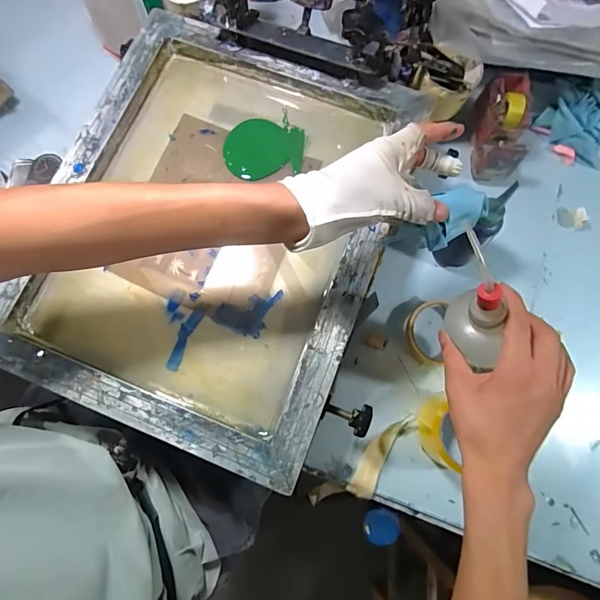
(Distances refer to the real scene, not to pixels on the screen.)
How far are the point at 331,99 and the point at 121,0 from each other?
350 mm

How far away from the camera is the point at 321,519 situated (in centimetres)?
125.1

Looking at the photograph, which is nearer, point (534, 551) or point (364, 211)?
point (364, 211)

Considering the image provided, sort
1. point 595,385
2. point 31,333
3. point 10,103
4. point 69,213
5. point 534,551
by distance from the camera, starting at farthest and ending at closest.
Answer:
point 10,103
point 595,385
point 534,551
point 31,333
point 69,213

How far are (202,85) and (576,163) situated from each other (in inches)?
22.51

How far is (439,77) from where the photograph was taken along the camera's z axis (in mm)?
549

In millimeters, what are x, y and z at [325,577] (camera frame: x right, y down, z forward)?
(73, 798, 1145)

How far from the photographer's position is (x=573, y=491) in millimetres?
526

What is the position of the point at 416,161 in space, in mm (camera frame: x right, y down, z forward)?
(108, -128, 374)

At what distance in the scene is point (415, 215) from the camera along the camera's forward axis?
1.075ft

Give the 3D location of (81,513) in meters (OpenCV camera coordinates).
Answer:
(-0.181, 0.176, 0.319)

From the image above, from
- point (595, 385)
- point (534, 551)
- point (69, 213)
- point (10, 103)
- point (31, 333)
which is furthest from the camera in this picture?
point (10, 103)

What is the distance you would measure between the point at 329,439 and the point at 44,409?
1.280 ft

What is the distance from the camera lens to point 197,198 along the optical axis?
0.309 meters

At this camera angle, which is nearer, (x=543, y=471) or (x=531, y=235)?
(x=543, y=471)

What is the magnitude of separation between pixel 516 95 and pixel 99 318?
0.622 meters

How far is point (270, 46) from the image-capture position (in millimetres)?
511

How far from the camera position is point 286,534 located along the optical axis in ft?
4.110

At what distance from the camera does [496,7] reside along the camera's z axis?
0.544 metres

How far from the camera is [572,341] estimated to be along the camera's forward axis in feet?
1.874

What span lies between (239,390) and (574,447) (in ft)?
1.480

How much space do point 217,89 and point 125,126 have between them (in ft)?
0.447

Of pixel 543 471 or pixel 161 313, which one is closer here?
pixel 161 313
